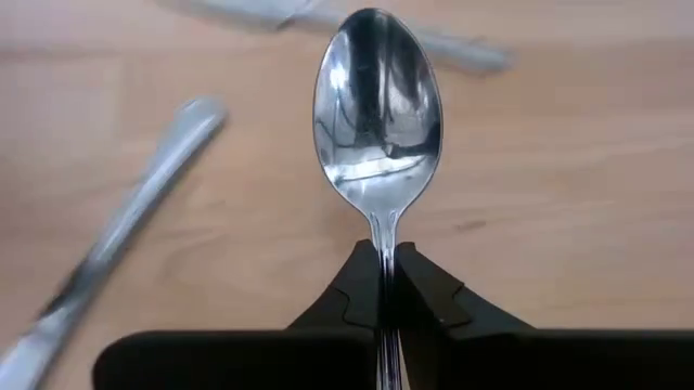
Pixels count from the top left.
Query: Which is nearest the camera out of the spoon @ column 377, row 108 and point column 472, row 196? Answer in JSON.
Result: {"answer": "spoon @ column 377, row 108"}
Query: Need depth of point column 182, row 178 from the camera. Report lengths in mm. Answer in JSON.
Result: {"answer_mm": 163}
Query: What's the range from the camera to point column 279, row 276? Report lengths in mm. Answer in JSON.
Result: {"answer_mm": 150}
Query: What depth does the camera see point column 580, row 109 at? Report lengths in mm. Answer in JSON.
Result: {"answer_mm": 188}
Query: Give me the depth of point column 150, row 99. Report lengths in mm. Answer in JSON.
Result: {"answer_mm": 176}
